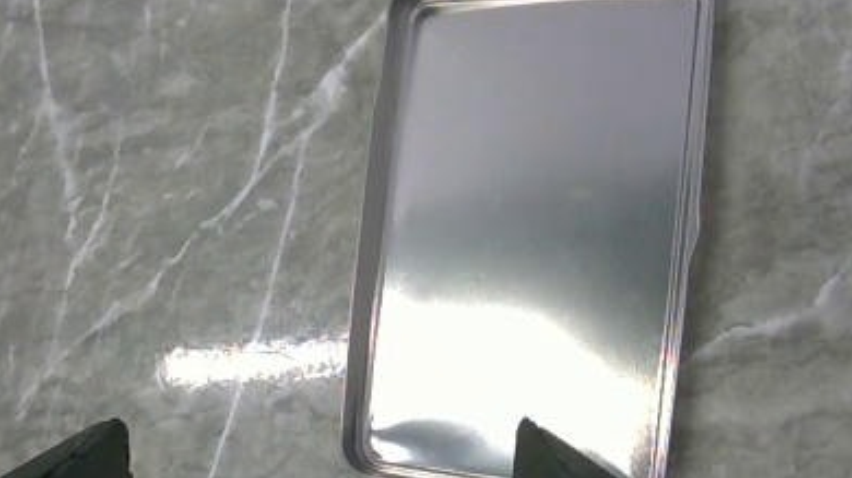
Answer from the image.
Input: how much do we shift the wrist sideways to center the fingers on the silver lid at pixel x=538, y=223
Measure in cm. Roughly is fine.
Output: right 7 cm
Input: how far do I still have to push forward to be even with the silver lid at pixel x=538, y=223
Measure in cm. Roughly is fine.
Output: 15 cm
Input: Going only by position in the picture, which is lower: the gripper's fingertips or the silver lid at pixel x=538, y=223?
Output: the gripper's fingertips
